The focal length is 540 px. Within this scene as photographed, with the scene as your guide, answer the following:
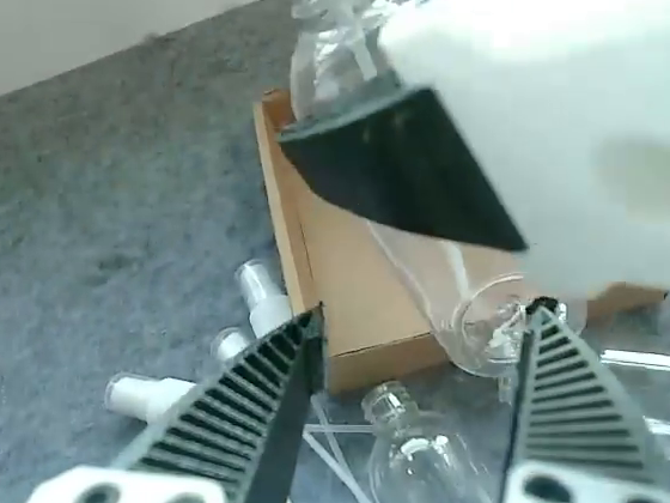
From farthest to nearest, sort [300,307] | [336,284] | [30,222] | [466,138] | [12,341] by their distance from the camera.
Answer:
[30,222]
[12,341]
[336,284]
[300,307]
[466,138]

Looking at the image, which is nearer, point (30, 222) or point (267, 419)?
point (267, 419)

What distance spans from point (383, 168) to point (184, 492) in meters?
0.052

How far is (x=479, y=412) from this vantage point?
0.220 meters

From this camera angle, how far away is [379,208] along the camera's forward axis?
0.258 feet

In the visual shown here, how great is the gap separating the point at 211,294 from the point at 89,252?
8.6 centimetres

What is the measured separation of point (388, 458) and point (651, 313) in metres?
0.125

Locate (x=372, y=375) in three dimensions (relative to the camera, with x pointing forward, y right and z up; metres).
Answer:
(0.226, 0.016, -0.052)

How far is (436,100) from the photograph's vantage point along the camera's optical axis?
0.201 feet

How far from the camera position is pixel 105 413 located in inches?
10.02

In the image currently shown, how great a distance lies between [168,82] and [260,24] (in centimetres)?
8.0

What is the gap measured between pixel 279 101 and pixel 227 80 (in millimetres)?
97

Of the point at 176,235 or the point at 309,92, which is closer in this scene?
the point at 309,92

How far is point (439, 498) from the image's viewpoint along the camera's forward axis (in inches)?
8.16

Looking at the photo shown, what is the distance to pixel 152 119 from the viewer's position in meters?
0.362

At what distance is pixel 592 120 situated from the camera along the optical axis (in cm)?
5.0

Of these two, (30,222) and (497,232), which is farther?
(30,222)

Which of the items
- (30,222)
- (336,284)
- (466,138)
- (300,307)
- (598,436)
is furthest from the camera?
(30,222)

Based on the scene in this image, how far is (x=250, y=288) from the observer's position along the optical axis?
25.4cm

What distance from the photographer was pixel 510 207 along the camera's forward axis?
63 mm

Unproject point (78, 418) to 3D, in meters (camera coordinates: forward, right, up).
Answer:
(0.256, -0.120, -0.078)

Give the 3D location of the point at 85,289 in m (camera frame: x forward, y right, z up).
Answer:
(0.296, -0.136, -0.020)
